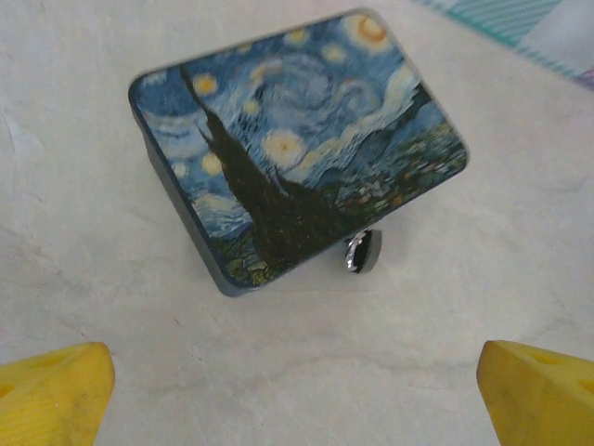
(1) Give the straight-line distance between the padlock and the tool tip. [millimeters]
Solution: About 155 mm
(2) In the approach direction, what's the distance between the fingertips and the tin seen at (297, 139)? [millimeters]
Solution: About 136 mm
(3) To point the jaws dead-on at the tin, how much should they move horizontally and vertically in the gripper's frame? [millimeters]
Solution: 3 mm to the right; 25 mm up
